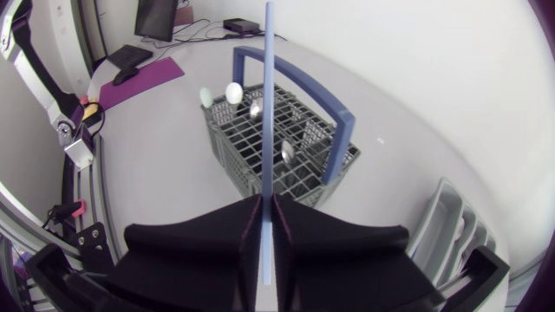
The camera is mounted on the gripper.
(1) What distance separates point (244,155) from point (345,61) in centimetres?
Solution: Straight line: 69.4 centimetres.
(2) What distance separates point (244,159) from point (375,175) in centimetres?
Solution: Straight line: 29.9 centimetres.
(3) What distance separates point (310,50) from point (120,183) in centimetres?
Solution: Straight line: 89.4 centimetres.
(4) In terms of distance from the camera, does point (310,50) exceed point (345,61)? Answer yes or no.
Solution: Yes.
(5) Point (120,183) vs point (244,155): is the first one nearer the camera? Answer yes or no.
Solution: No.
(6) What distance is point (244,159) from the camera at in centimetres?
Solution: Somewhere near 23.6 centimetres.
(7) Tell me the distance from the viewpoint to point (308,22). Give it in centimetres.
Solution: Maybe 76.8 centimetres.
